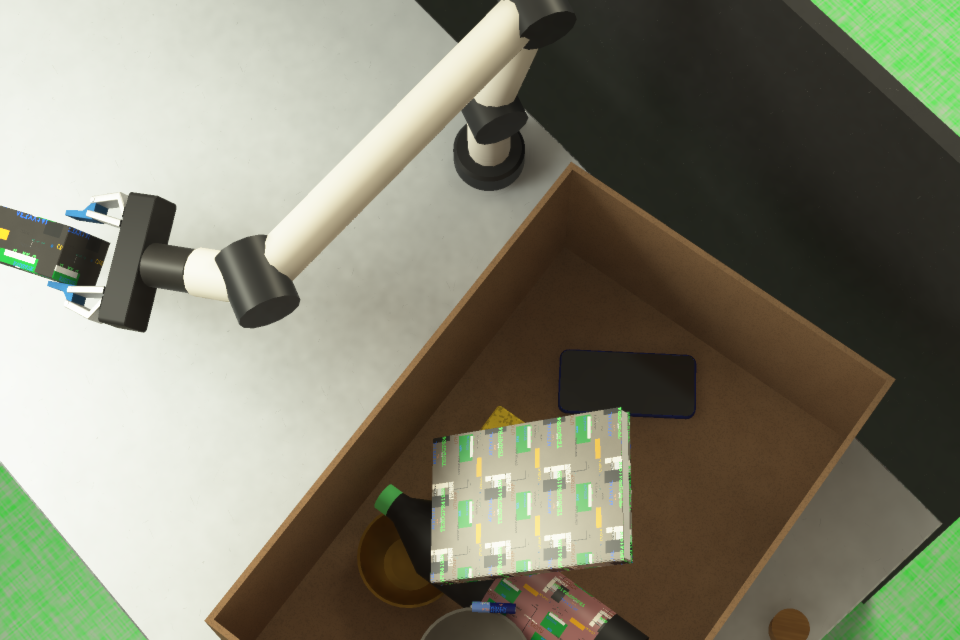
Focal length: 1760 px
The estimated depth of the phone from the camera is 2.0 m.
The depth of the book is 1.7 m.
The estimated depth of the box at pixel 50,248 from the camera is 1.8 m.
